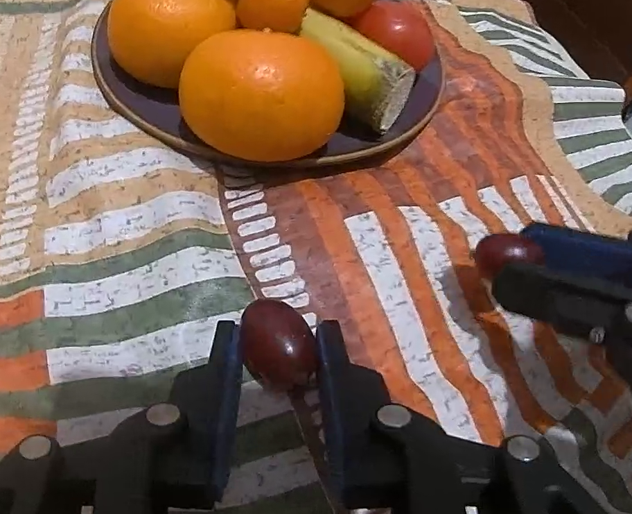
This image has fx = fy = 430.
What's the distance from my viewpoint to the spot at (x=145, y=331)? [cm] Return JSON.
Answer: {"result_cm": 13.2}
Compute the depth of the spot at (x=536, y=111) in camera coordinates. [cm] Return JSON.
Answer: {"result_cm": 23.5}
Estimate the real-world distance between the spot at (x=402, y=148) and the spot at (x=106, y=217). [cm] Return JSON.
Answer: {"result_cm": 13.7}
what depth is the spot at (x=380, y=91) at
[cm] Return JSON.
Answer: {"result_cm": 16.5}
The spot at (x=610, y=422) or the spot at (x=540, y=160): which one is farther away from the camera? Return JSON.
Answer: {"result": "spot at (x=540, y=160)"}
